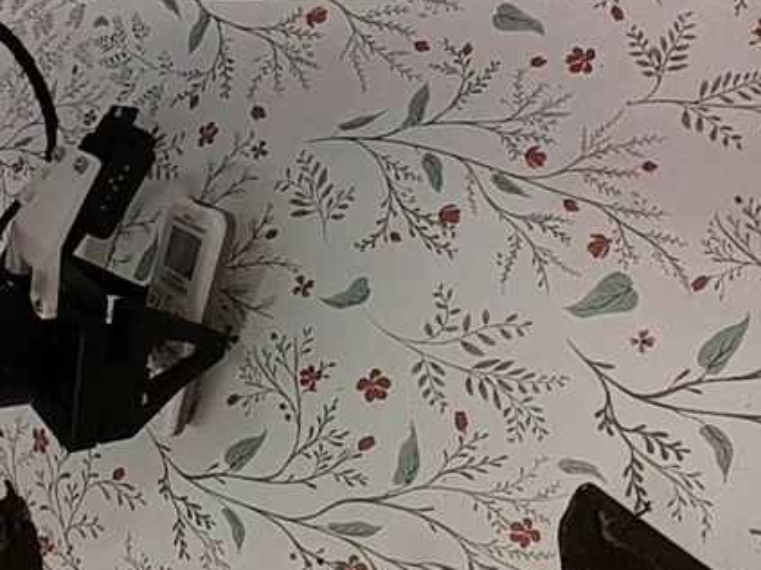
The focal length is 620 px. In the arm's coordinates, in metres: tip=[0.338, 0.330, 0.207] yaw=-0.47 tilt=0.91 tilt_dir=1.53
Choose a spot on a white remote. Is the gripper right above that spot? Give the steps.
White remote: at (198, 231)
Spot straight below the gripper: (503, 459)
Gap right in the picture ≈ -0.139 m
Gap up in the picture ≈ 0.125 m
Picture right, in the arm's axes = (cos(yaw), sin(yaw)) = (cos(-0.47), sin(-0.47)) = (0.892, -0.453)
Picture up, in the arm's axes = (-sin(yaw), cos(yaw)) = (0.453, 0.892)
Move = gap right × picture right + gap up × picture up = -0.139 × (0.892, -0.453) + 0.125 × (0.453, 0.892) = (-0.067, 0.174) m
Target = tip + move = (0.338, 0.330) + (-0.067, 0.174) = (0.271, 0.504) m
Distance to move = √((-0.067)² + 0.174²) = 0.186 m
Lined up (within 0.02 m)? 0.186 ≥ 0.02, so no
